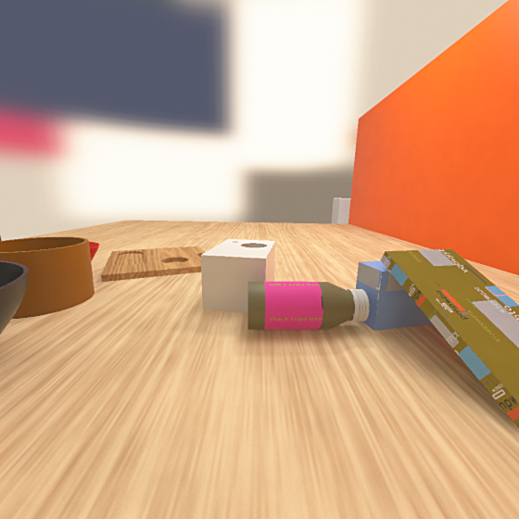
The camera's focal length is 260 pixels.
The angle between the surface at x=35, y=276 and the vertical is 1 deg.
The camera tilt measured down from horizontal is 14 deg.
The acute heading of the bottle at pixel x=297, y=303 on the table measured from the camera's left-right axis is 2 deg.
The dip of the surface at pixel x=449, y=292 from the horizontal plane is 27 deg.
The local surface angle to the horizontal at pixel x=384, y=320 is 90 deg.
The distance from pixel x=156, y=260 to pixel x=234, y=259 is 9.4 inches.
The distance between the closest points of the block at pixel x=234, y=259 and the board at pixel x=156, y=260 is 2.0 inches.
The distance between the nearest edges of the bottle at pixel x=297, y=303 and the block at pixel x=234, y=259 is 0.2 inches.
